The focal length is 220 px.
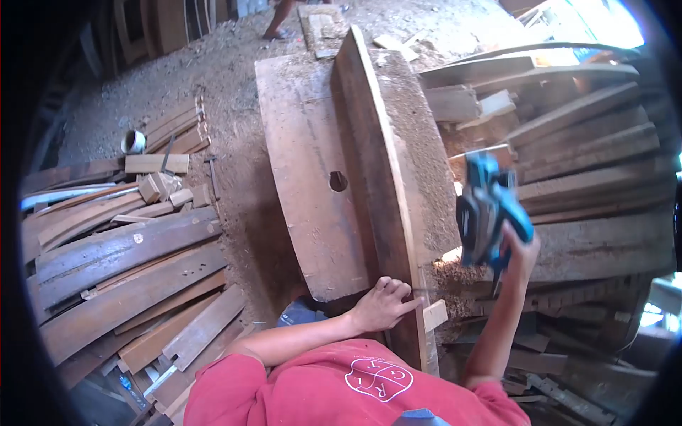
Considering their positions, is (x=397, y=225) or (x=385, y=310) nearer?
(x=385, y=310)

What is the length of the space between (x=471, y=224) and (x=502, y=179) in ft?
0.363

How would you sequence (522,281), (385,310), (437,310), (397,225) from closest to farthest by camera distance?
1. (522,281)
2. (385,310)
3. (397,225)
4. (437,310)

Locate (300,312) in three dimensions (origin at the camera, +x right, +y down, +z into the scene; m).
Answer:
(-0.180, 0.289, 0.642)

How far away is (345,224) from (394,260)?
18.9cm

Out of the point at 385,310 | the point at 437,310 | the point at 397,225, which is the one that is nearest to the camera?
the point at 385,310

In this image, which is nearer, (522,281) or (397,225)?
(522,281)

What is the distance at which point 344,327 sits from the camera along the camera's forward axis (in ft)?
1.420

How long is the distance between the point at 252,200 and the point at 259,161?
25.1 centimetres

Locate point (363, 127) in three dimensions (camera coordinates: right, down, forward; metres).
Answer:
(0.019, -0.279, 0.608)

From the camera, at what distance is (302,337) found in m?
0.394

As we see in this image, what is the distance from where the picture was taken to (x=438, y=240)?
0.759 m

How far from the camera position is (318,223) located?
25.44 inches

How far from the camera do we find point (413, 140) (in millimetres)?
746

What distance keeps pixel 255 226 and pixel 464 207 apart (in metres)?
1.182

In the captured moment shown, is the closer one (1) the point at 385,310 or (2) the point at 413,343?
(1) the point at 385,310

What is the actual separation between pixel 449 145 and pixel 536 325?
1339 mm

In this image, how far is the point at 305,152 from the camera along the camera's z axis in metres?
0.639

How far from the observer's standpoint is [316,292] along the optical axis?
64.0 cm

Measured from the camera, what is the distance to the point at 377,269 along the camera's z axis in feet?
2.266

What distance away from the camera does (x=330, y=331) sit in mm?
423

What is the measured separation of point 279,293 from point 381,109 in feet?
3.813

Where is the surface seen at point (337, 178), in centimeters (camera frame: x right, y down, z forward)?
(-6.1, -13.3, 66.6)
